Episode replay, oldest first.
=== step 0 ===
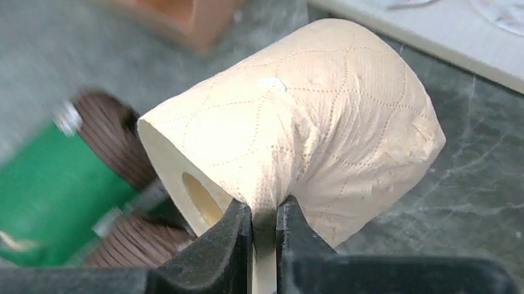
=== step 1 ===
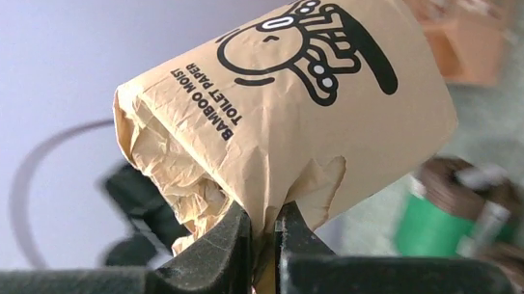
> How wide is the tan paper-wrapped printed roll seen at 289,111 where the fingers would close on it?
Best guess: 84 mm.
